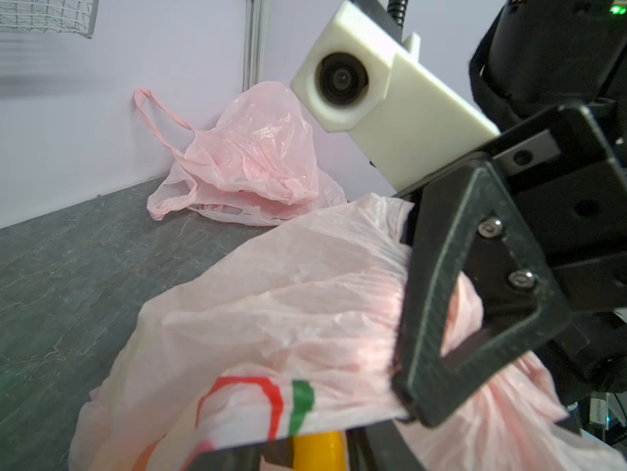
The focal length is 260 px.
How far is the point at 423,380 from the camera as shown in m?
0.065

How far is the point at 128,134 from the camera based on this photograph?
0.513 meters

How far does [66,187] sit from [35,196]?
0.046 m

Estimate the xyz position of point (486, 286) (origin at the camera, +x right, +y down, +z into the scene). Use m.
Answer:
(0.058, 0.016, 0.093)

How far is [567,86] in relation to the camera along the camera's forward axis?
0.124 m

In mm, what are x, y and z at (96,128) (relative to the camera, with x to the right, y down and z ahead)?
(-402, -186, 462)

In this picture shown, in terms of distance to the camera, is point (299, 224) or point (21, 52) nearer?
point (299, 224)

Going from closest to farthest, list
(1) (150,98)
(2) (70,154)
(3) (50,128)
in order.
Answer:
(3) (50,128), (2) (70,154), (1) (150,98)

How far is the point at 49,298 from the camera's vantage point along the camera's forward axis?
312 millimetres

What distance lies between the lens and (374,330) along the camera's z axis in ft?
0.230

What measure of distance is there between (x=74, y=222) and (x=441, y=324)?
1.817 ft

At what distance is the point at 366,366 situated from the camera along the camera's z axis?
2.59 inches

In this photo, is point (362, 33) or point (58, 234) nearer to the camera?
point (362, 33)

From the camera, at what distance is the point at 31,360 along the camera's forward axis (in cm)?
26.0

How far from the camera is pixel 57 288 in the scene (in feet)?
1.064

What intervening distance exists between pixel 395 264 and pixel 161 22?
0.651 meters

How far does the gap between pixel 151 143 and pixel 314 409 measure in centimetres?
65.7
